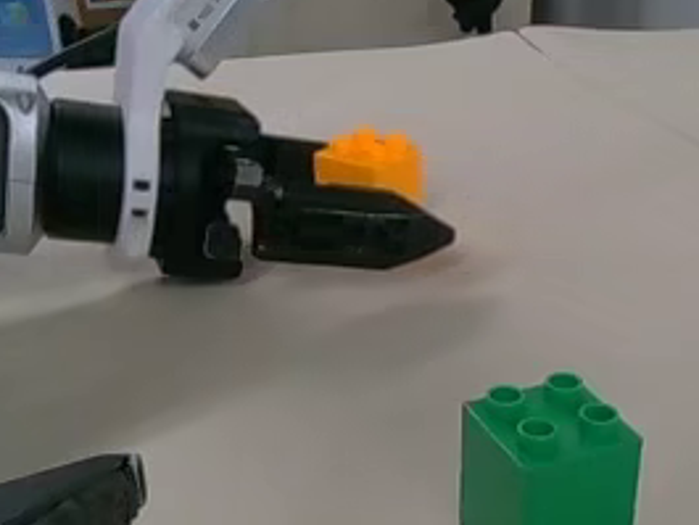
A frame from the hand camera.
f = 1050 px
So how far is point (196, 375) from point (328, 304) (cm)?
6.4 centimeters

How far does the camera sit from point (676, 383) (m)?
0.317 meters

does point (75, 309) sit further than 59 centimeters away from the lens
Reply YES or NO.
NO

